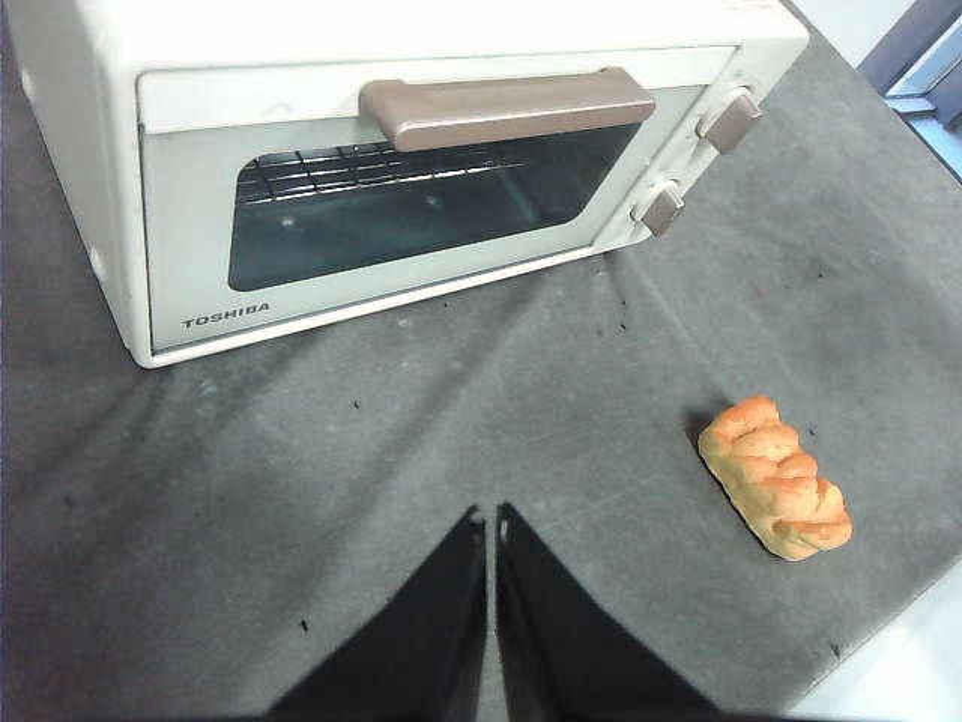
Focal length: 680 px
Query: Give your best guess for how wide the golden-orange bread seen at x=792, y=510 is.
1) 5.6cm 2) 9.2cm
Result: 1
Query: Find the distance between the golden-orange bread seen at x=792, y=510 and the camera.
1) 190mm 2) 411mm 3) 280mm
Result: 2
